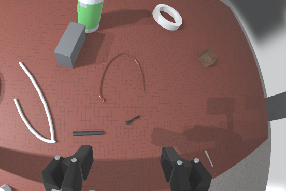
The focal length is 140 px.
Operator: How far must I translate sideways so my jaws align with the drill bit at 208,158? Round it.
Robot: right 0.23 meters
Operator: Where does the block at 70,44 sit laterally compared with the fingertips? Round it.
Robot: left 0.11 meters
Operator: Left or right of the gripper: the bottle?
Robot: left
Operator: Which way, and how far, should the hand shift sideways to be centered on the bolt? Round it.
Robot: right 0.01 meters
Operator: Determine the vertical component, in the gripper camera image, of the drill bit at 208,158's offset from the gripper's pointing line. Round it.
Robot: down 0.15 meters
